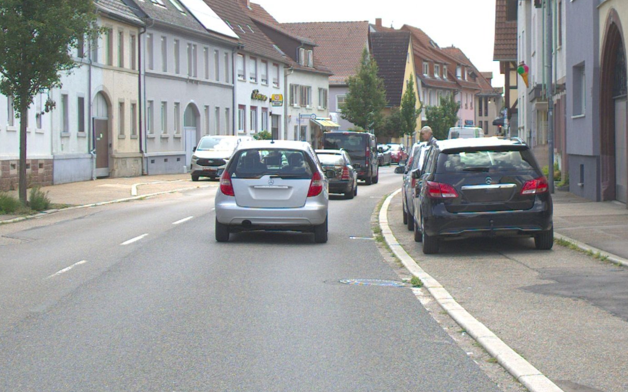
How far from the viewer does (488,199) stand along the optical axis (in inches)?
810

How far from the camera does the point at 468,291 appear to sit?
636 inches

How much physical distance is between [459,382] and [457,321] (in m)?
3.51

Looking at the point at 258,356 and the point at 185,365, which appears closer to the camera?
the point at 185,365

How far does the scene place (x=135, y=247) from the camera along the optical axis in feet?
73.8

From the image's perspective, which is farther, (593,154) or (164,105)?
(164,105)

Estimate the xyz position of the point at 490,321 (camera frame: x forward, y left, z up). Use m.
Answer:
(13.46, -1.52, -1.08)

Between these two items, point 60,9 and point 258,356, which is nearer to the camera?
point 258,356

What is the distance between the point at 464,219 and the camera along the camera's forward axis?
20576mm

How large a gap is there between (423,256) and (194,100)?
5621cm

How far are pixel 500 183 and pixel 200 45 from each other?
57710 millimetres

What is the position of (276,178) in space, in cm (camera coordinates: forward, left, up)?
(2338, 55, 27)

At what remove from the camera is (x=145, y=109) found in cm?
6788

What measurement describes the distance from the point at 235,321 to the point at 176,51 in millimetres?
61033

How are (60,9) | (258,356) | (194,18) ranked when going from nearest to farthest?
1. (258,356)
2. (60,9)
3. (194,18)

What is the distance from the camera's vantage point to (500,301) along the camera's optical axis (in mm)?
15137

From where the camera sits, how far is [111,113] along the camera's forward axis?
204 feet

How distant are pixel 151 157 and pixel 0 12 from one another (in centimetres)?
3080

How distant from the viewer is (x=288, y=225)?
76.3 feet

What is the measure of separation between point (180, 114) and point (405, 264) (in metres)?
54.8

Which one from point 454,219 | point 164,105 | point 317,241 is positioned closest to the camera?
point 454,219

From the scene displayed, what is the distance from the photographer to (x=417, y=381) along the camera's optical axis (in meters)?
10.2

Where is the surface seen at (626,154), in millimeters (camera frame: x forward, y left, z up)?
(34484, -6912, 924)
